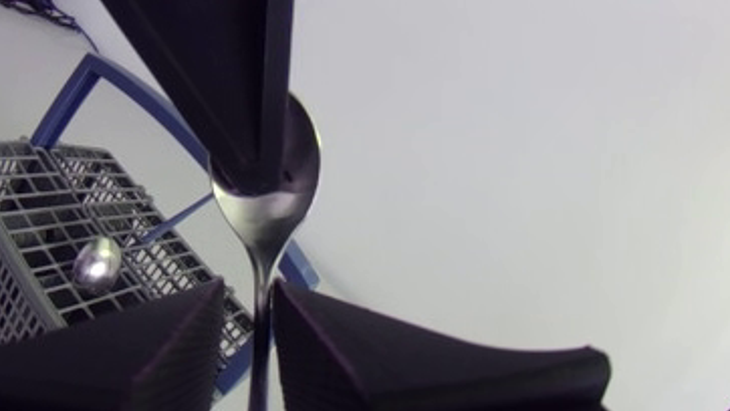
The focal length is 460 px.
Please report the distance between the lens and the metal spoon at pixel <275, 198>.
11.3 cm
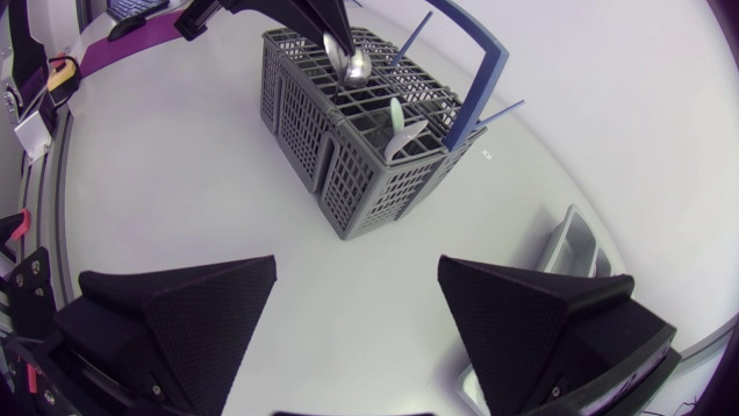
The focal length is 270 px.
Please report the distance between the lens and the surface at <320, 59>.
21.5 cm
